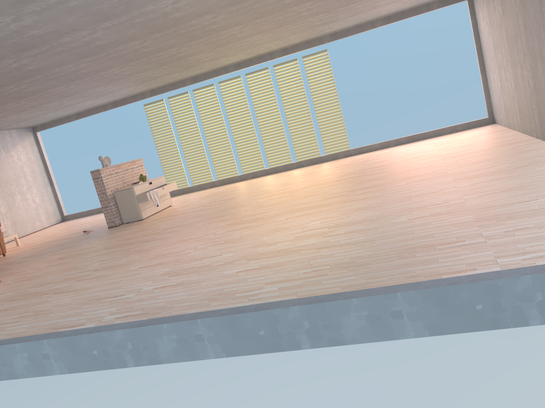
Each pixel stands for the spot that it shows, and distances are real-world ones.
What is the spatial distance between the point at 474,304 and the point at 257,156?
27.9 feet

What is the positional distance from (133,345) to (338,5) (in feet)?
19.4

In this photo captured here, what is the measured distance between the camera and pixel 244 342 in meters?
2.48

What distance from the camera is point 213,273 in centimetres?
382

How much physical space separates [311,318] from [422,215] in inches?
77.0

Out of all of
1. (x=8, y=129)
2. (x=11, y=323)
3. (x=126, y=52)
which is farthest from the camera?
(x=8, y=129)

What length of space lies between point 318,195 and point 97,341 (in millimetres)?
3928

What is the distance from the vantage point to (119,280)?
4.42 m

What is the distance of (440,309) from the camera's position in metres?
2.16

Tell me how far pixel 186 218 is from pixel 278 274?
409 cm

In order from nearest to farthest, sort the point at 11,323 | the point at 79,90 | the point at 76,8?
the point at 11,323 → the point at 76,8 → the point at 79,90

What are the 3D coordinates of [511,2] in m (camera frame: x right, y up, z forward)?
(3.04, 2.56, 6.00)

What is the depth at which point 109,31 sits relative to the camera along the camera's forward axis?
17.1 feet

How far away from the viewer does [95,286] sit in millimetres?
4439

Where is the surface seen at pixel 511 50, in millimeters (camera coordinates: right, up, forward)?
(3300, 2125, 6510)

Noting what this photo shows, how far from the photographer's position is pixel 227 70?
1012 centimetres

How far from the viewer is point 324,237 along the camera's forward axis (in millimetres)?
4039

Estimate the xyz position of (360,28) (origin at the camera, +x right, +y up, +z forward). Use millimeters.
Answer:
(1723, 3431, 9234)

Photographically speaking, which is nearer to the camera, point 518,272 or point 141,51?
point 518,272

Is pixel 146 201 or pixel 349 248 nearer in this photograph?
pixel 349 248

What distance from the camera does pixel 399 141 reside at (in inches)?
375

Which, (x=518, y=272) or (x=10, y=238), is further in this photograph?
(x=10, y=238)

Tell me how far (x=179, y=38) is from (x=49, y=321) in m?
4.19
